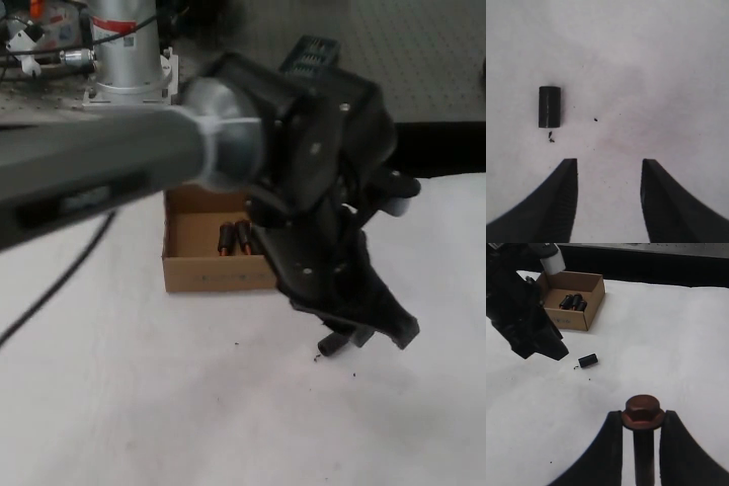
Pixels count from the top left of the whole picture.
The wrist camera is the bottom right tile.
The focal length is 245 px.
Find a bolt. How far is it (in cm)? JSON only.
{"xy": [643, 412], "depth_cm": 10.4}
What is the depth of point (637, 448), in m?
0.116
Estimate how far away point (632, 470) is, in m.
0.359
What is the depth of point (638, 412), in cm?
10.5
